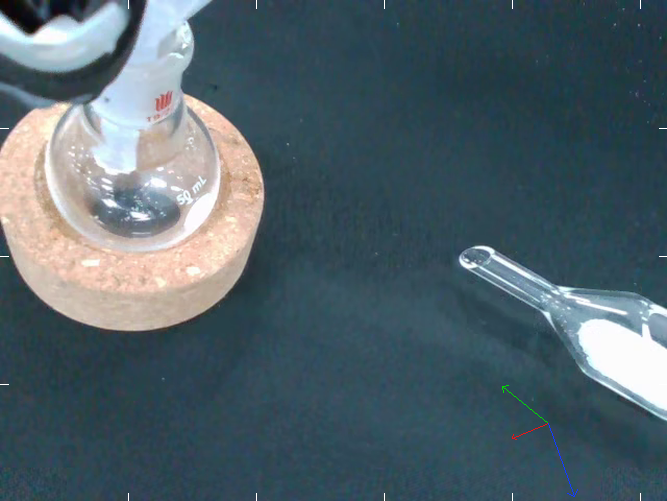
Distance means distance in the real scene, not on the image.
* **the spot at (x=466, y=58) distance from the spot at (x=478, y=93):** 2.2 cm
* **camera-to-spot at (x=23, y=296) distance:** 19.9 cm
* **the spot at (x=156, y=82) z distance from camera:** 15.2 cm
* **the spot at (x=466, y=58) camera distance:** 31.6 cm
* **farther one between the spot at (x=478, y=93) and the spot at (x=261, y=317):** the spot at (x=478, y=93)
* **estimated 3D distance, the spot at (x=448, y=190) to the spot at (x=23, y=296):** 16.5 cm
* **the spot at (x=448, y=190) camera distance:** 26.9 cm
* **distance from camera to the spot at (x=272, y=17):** 29.2 cm
